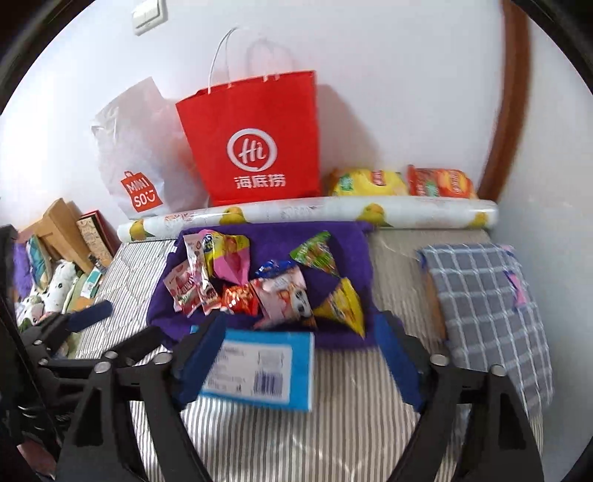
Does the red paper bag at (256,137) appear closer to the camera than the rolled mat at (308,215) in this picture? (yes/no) Yes.
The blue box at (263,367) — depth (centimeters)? 22.2 centimeters.
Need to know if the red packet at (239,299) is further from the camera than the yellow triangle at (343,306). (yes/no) Yes.
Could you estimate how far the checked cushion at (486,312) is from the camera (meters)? 0.256 meters.
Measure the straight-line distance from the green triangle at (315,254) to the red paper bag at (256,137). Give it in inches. 8.3 inches.
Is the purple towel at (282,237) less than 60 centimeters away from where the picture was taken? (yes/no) Yes.
